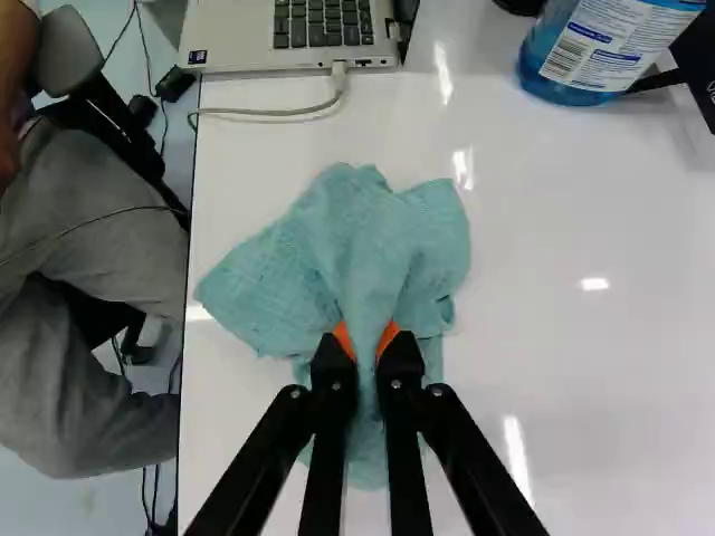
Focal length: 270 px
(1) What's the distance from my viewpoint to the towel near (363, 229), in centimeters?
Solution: Roughly 16.2 cm from the viewpoint.
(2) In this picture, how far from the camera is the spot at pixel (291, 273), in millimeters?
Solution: It's roughly 180 mm from the lens.
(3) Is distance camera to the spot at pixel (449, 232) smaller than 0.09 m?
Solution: No.
